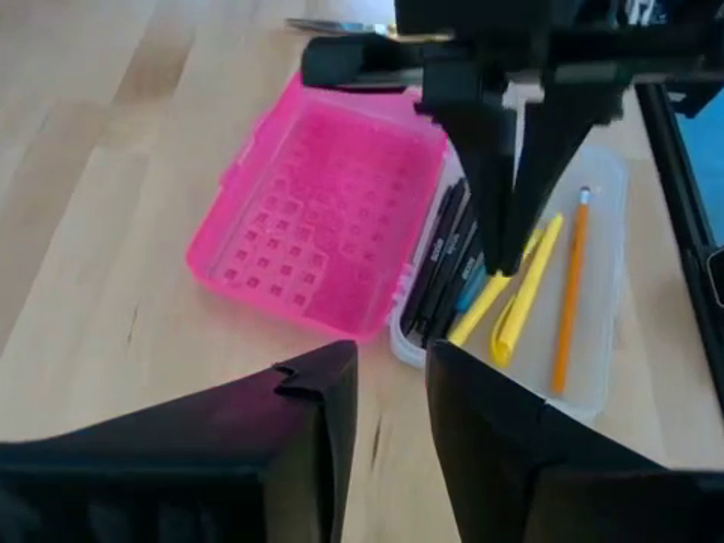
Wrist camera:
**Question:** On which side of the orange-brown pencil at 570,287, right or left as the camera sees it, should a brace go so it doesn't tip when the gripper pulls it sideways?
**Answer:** Left

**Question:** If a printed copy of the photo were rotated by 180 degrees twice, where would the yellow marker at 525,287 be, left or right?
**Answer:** Right

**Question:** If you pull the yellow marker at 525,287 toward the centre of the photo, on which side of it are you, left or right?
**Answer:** Left

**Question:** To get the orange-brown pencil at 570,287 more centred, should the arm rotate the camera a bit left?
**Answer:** No

